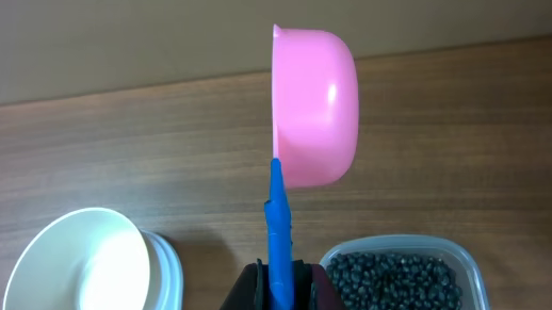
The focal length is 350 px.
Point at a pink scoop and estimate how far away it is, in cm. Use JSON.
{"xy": [314, 86], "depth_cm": 13.2}
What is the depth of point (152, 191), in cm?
50.8
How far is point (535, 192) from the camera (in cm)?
41.9
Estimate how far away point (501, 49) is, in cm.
50.7
